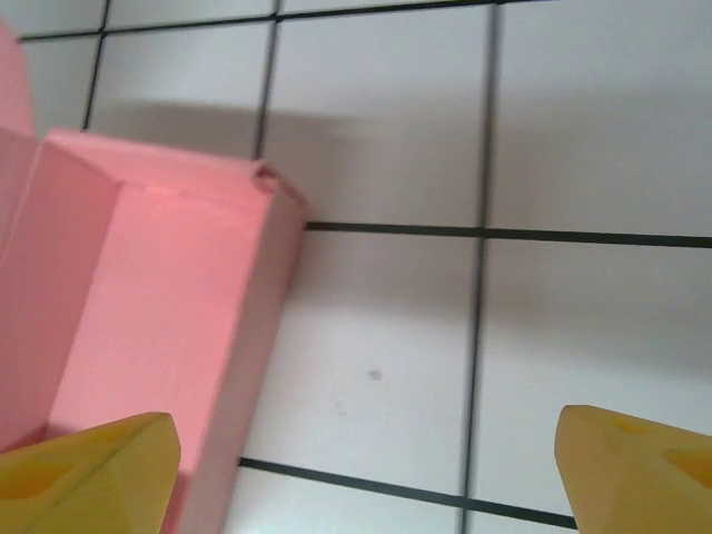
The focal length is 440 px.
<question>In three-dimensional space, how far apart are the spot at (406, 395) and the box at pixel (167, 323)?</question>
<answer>~0.111 m</answer>
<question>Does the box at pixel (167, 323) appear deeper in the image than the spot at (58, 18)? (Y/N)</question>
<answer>N</answer>
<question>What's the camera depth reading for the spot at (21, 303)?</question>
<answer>0.183 m from the camera.</answer>
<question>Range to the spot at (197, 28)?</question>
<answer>0.217 m, roughly.</answer>
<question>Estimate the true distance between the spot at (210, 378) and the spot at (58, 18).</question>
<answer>Estimated: 0.218 m.</answer>
